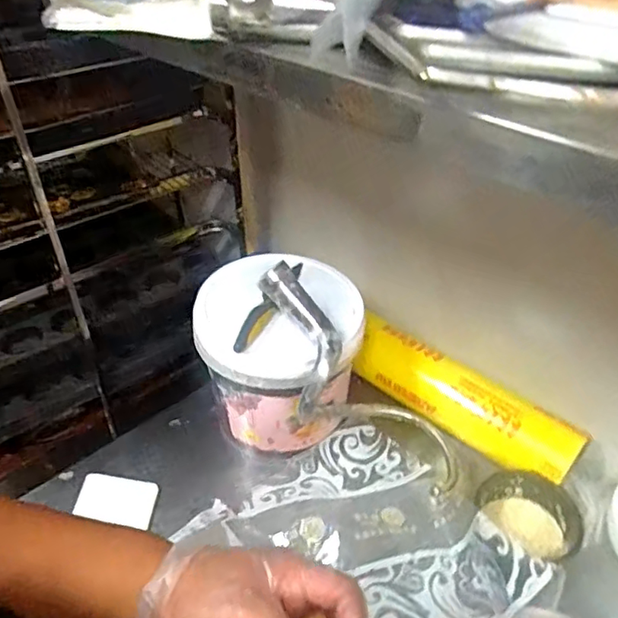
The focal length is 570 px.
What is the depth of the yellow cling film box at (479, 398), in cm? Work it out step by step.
Edge pixels: (362, 347), (572, 465)
Physical size ≈ 31.1 cm
Size in pixels = √((572 - 362)² + (465 - 347)²) = 241 px
Distance = focal length · physical size / size in pixels = 570 · 31.1 / 241 = 73.6 cm
